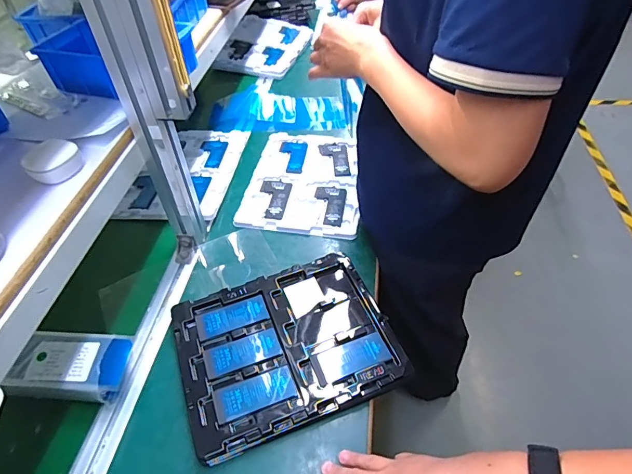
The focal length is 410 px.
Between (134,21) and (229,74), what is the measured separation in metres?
0.754

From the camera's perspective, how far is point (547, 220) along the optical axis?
182.3 cm

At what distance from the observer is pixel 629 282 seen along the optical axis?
156.4 cm

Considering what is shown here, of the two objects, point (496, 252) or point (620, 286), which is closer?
point (496, 252)

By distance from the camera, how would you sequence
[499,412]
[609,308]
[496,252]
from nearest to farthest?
[496,252] → [499,412] → [609,308]

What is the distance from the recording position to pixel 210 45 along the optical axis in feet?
2.587

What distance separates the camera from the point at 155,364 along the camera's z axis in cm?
57.0

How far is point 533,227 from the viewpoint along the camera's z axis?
1.783 m

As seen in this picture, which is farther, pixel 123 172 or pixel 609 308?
pixel 609 308

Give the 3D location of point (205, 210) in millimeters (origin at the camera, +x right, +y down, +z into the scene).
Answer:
(-201, -47, 743)

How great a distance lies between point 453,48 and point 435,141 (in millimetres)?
107

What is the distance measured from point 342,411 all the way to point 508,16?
438 millimetres

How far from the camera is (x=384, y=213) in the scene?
0.615 meters

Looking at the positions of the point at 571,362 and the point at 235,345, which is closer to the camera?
the point at 235,345

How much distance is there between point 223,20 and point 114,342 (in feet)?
2.140

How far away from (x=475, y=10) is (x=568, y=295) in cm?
159.2

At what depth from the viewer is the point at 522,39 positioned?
298 mm

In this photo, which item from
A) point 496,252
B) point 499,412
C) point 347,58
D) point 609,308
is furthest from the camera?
point 609,308

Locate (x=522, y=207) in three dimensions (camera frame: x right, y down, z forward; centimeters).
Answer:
(29.5, -4.2, 59.7)

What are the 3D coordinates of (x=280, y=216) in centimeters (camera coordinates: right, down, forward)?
(-6.4, -3.6, 75.0)

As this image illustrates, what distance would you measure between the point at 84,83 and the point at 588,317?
1682 mm

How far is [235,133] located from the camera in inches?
36.74

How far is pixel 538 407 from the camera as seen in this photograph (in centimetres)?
131.6
